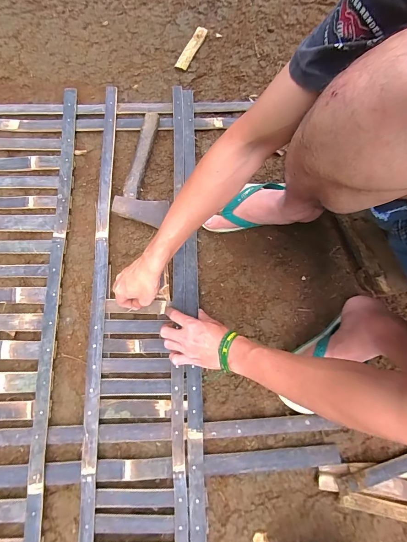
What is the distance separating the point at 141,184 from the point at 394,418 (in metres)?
0.557

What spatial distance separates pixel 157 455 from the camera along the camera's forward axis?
579 millimetres

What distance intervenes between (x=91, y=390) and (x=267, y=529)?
1.280 ft

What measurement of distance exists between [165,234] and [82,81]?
52.6 centimetres

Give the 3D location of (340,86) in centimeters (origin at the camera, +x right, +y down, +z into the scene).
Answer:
(9.2, -12.8, 19.6)

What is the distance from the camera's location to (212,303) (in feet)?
2.077

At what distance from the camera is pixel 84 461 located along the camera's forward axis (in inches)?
21.30

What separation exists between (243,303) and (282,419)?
0.217 m

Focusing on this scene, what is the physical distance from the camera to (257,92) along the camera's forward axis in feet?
2.309

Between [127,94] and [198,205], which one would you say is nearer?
[198,205]

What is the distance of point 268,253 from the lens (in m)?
0.664

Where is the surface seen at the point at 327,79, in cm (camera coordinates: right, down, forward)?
(11.7, -18.6, 27.3)

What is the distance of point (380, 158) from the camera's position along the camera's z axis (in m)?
0.191

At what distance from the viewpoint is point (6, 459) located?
550 millimetres

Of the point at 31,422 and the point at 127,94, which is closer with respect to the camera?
the point at 31,422

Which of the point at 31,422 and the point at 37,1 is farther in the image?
the point at 37,1

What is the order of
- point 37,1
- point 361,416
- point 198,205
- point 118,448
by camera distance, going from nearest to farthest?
1. point 361,416
2. point 198,205
3. point 118,448
4. point 37,1

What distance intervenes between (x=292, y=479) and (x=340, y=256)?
0.437 meters

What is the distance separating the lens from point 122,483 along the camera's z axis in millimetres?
562

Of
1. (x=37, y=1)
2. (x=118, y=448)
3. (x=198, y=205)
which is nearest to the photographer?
(x=198, y=205)

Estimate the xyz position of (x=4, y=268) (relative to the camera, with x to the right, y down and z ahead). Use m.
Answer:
(-0.420, -0.008, 0.569)

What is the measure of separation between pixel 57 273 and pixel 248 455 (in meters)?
0.495

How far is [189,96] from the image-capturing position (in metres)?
0.667
